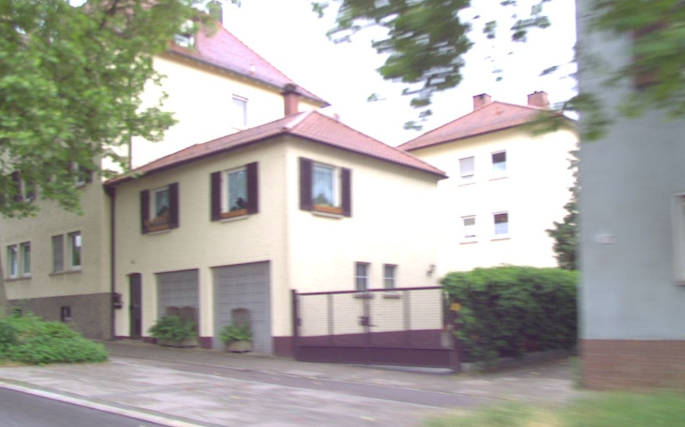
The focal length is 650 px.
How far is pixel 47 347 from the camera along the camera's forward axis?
43.2 feet

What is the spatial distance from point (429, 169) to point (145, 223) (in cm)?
927

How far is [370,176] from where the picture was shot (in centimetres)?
1932

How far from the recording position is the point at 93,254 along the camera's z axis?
22366mm

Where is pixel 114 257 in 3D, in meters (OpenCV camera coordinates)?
(-7.75, 1.48, 22.07)

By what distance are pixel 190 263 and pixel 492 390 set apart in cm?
1106

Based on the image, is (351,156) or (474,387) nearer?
(474,387)

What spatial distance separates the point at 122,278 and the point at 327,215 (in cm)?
838

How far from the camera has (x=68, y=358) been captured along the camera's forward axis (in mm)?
13179

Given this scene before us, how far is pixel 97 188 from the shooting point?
22540 mm

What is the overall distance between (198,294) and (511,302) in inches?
374

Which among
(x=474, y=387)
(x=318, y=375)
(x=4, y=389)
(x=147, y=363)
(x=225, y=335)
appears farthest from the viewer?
(x=225, y=335)

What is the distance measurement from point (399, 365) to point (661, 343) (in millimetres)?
5546

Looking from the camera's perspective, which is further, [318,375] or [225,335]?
[225,335]

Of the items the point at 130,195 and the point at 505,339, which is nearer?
the point at 505,339

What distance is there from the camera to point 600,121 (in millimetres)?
7393

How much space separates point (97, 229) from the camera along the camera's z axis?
22279mm

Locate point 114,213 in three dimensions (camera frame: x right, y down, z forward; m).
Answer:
(-7.78, 0.00, 22.36)

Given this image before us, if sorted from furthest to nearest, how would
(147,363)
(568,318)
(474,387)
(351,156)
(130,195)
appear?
(130,195) → (351,156) → (568,318) → (147,363) → (474,387)

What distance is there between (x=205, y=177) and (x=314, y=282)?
4788 mm

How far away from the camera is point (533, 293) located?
1465 cm

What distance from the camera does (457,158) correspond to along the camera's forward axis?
31.6 metres

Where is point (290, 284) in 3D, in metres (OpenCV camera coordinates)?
(-1.32, 1.75, 16.36)
